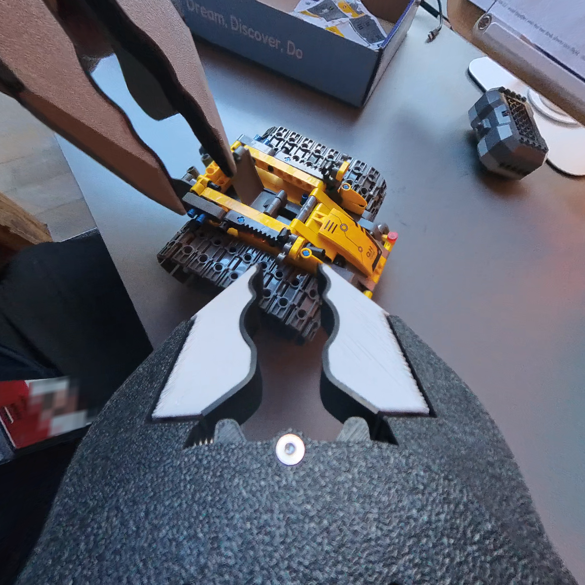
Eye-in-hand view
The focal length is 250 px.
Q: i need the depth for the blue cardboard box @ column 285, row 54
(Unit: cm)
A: ~28.3cm
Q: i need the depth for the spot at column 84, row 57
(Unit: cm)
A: ~13.0cm
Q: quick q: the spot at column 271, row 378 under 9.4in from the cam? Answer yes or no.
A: yes
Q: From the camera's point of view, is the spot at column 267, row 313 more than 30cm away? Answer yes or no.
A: no
